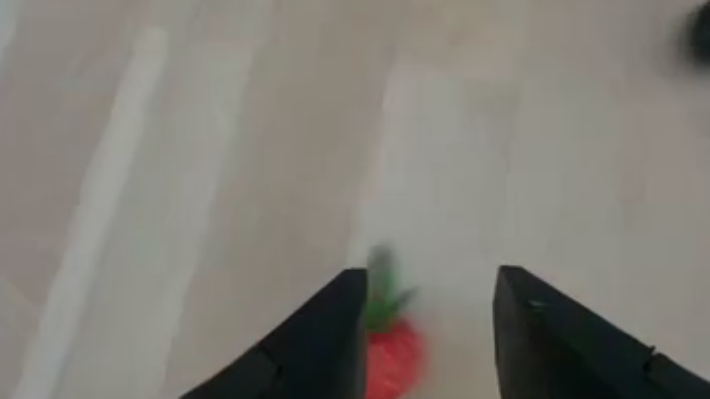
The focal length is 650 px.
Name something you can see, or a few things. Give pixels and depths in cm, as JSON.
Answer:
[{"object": "small red strawberry", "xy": [393, 366], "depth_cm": 18.7}]

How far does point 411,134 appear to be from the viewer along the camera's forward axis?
233 mm

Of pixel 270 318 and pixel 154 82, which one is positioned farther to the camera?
pixel 154 82

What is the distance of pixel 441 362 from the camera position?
0.213m

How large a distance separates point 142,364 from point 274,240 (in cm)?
5.9

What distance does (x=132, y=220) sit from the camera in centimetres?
22.7

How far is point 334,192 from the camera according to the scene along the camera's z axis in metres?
0.229

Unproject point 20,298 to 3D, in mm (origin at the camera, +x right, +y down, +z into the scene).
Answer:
(-113, 33, 221)

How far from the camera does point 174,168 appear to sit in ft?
0.761

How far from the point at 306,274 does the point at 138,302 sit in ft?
0.187

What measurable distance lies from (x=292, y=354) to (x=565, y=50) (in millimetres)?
201

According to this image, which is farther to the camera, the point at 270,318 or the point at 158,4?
the point at 158,4

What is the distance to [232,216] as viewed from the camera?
0.745 feet

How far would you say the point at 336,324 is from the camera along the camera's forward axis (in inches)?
3.24

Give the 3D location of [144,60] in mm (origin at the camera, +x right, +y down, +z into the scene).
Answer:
(-79, -52, 243)

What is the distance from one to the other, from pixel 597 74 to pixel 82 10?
19.7 centimetres

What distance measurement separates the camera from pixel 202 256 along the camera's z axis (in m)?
0.224
